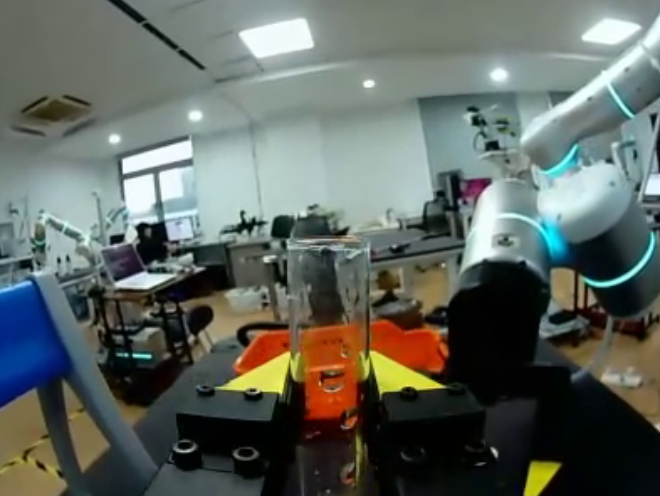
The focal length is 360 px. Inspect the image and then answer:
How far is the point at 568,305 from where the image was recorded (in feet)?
8.142

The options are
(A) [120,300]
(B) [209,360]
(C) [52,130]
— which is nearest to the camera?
(B) [209,360]

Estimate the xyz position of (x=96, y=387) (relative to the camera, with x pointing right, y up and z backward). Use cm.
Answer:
(-16.9, -10.5, -20.6)

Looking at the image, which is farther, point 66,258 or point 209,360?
point 66,258

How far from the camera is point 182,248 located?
16.592 feet

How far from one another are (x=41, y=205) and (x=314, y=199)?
410.8cm

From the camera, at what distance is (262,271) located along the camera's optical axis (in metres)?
4.036

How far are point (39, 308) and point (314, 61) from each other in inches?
155.09

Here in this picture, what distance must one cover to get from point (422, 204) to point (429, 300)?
229.1cm

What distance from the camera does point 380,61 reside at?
11.562 ft

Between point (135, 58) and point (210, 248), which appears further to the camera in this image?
point (210, 248)

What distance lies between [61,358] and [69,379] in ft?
0.059

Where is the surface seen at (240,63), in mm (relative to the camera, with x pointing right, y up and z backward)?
(-927, 1901, -3260)

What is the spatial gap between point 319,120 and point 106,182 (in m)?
3.895

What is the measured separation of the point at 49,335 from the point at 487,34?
413.2 centimetres

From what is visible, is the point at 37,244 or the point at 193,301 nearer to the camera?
the point at 37,244

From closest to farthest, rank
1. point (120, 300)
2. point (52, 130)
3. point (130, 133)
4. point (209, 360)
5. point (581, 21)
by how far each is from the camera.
1. point (209, 360)
2. point (120, 300)
3. point (581, 21)
4. point (52, 130)
5. point (130, 133)

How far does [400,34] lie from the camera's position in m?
3.053

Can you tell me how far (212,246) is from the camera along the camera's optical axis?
5.038 m

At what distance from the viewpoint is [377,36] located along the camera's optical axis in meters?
3.045

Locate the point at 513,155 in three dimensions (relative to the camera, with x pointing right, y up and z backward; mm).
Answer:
(1227, 600, -2108)

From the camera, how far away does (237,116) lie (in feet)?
15.912

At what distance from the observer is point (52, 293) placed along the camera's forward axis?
19.9cm
